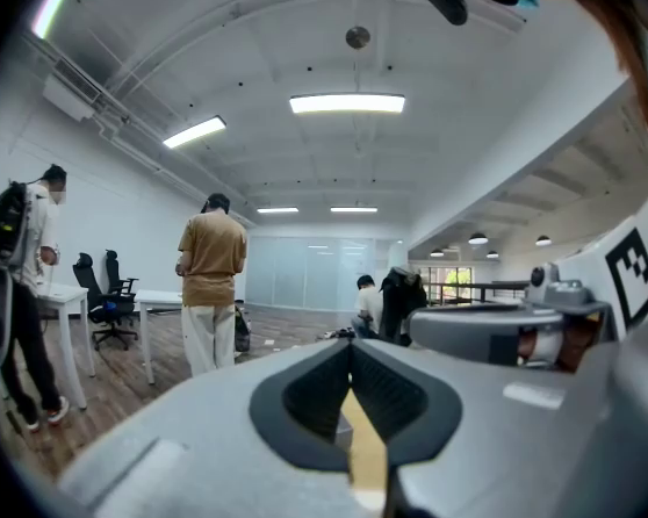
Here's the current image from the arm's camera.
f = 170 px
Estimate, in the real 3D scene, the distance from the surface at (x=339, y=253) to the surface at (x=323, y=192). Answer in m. 1.75
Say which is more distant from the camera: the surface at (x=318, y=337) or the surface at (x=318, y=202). surface at (x=318, y=202)
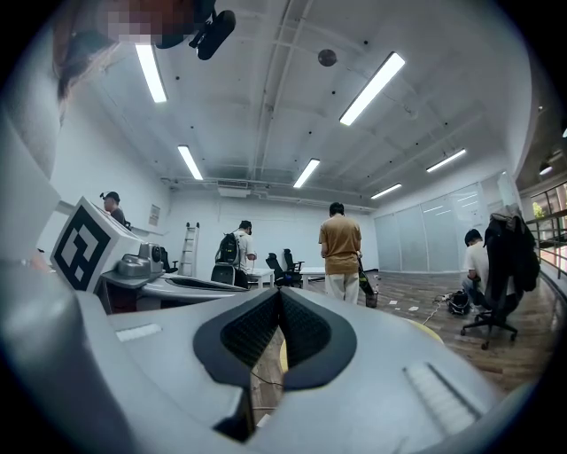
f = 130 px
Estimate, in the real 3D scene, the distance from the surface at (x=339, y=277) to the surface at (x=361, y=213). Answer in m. 4.38
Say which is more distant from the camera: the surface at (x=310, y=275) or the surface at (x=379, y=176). surface at (x=379, y=176)
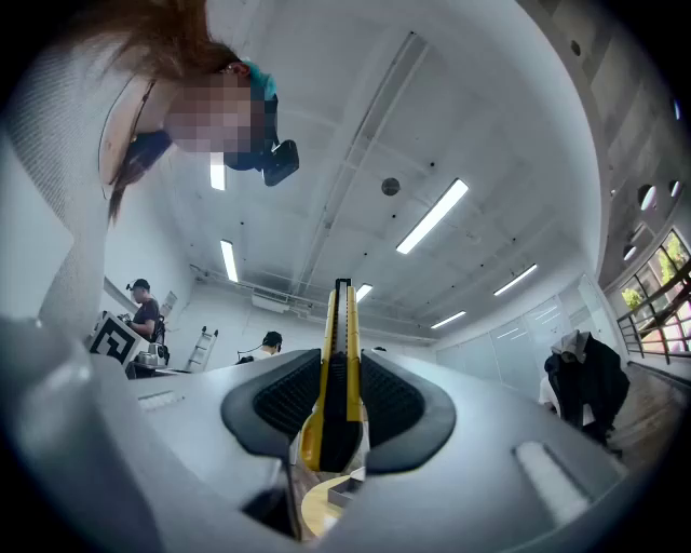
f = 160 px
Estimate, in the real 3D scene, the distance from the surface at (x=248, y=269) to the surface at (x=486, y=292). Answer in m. 6.31
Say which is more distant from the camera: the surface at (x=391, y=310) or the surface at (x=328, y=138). surface at (x=391, y=310)
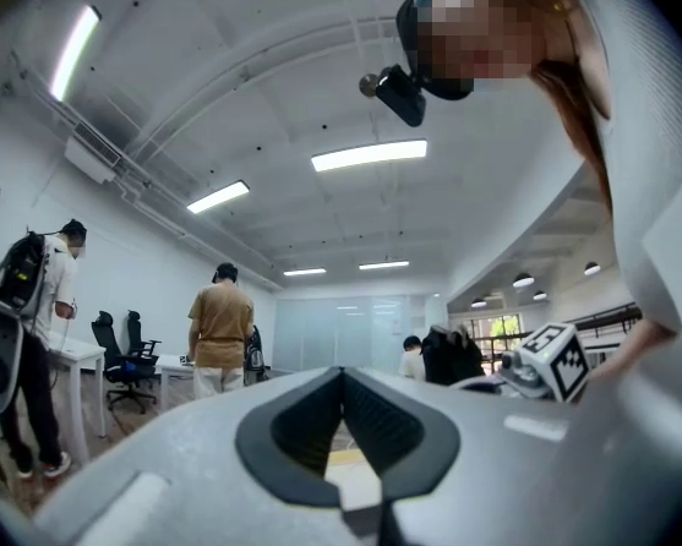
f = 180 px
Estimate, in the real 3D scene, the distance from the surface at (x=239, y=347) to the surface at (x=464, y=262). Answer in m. 4.23
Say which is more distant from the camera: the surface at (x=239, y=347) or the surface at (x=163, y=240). surface at (x=163, y=240)
